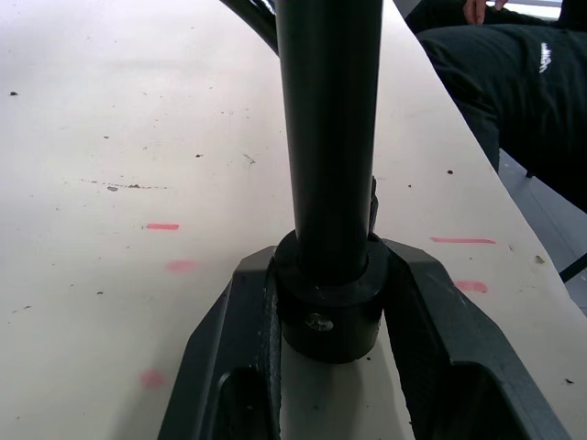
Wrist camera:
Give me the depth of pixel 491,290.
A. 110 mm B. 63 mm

A

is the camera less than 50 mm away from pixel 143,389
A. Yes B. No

B

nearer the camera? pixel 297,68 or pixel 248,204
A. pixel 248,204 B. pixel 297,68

B

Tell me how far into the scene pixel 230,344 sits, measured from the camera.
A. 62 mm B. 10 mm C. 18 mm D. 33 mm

A

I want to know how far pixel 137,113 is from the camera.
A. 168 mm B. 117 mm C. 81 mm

A

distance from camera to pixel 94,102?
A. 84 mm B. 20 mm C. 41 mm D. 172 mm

D

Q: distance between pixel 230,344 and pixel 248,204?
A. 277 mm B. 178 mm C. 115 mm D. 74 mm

D

